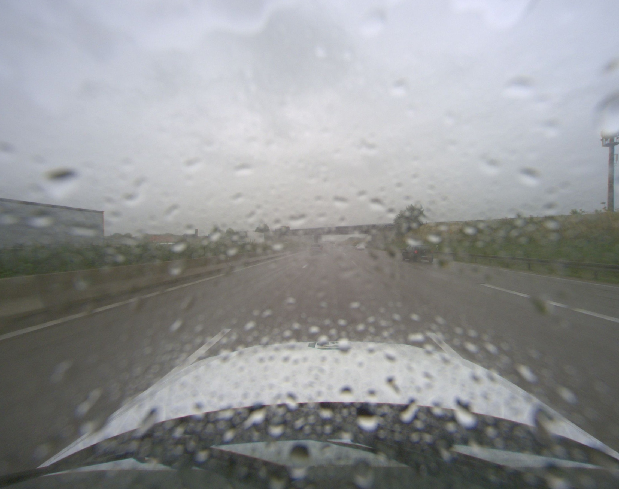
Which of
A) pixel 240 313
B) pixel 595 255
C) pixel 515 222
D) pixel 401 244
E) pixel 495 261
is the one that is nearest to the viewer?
pixel 240 313

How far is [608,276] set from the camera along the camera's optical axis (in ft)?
39.2

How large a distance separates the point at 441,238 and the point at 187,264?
1479 inches

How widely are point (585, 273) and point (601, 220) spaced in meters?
7.74

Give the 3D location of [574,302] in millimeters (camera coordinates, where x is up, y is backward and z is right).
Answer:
(-1442, -6262, 6730)

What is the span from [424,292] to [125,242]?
10702mm

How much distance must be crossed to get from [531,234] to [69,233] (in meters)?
35.8

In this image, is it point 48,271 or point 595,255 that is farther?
point 595,255

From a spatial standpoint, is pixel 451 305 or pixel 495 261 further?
pixel 495 261

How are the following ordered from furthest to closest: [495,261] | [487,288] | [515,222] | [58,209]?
[515,222], [495,261], [58,209], [487,288]

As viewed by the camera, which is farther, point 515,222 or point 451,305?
point 515,222

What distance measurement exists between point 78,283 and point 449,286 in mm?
11065

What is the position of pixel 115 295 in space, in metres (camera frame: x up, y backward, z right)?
(-1.52, -8.49, -5.88)

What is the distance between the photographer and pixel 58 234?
19227 millimetres

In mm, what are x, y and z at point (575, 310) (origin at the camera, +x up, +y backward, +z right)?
(-1448, -5495, 5918)

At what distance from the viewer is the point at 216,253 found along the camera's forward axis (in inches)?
666

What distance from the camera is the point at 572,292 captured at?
7388 millimetres

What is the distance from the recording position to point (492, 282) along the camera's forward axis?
9.50m

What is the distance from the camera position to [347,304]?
6632 mm

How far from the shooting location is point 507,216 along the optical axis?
28.4 meters

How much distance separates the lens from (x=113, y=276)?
8.70m

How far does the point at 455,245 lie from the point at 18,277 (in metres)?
36.1

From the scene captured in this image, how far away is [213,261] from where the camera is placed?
15359mm
